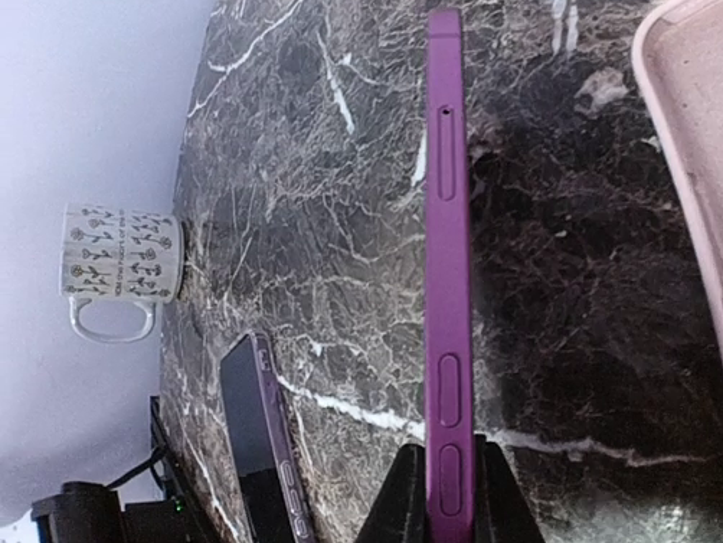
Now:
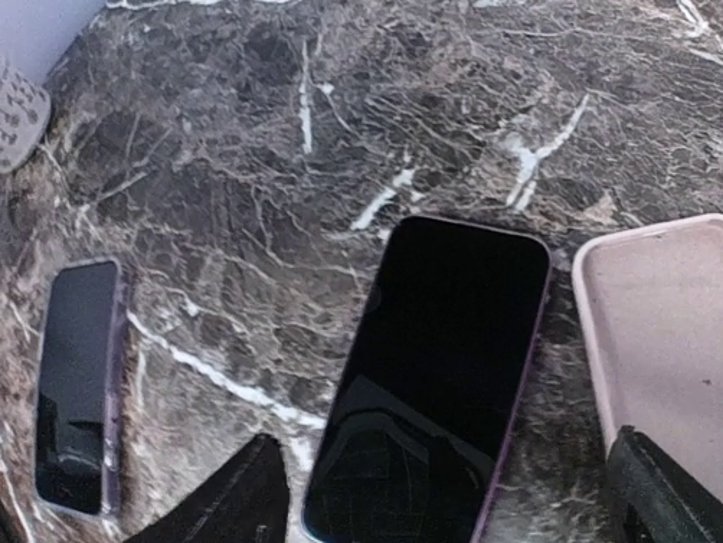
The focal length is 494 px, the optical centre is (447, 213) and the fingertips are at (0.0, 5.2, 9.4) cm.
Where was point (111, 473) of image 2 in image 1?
[303, 541]
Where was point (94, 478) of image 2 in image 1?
out of view
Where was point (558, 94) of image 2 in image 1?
out of view
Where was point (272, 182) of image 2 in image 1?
[335, 181]
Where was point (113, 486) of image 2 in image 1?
out of view
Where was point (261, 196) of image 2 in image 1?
[332, 201]
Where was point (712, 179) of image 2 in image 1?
out of view
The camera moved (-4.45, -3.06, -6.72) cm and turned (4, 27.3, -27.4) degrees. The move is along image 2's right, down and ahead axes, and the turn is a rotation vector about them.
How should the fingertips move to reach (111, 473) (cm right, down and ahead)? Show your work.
In image 1: (303, 541)
Lens distortion: noticeable, but triangulation still works here
Without the rotation = (303, 541) rotated by (-4, -27.3, 27.4) degrees = (-289, 526)
Shift in x = -289 − 111 = -400 px
Pixels from centre = -289 − 447 = -736 px
Depth = (focal length × move right − pixels from centre × move ahead) / shift = (494 × (-4.45) − (-736) × (-6.72)) / (-400) = (-2198.3 − 4945.92) / (-400) = -7144.22 / (-400) = 17.9 cm
Right of the camera ≈ -16.4 cm
Down from the camera ≈ 12.7 cm
From the fingertips = (right, down, depth) − fingertips = (-16.4, 12.7, 17.9) − (0.0, 5.2, 9.4) = (-16.4, 7.5, 8.5) cm
Would closing now pinch that exact spot? no
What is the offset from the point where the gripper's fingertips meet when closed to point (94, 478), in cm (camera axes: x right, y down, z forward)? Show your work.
In image 1: out of view, so can't triangulate
Estimated depth ≈ 18.5 cm
Right of the camera ≈ -18.4 cm
Down from the camera ≈ 13.8 cm
From the fingertips = (right, down, depth) − fingertips = (-18.4, 13.8, 18.5) − (0.0, 5.2, 9.4) = (-18.4, 8.6, 9.1) cm
Would closing now pinch that exact spot? no
